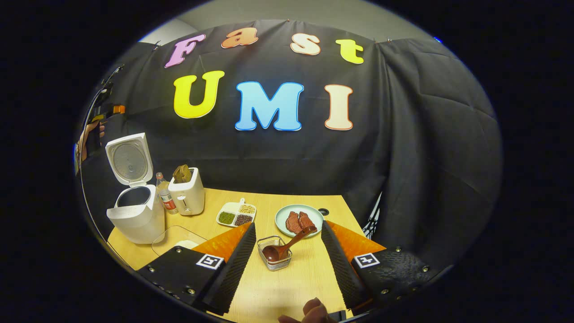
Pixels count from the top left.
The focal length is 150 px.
* **lens-to-toaster at 189,195 distance:** 18.1 in
* **estimated 3D distance, the spot at pixel 341,257 to the spot at pixel 348,190:** 33.9 in
* **lens-to-spot at pixel 394,235 distance:** 24.6 in
* **far object the spot at pixel 165,154 vs the spot at pixel 341,257:** The spot at pixel 165,154
* **depth of the spot at pixel 228,175:** 30.3 in
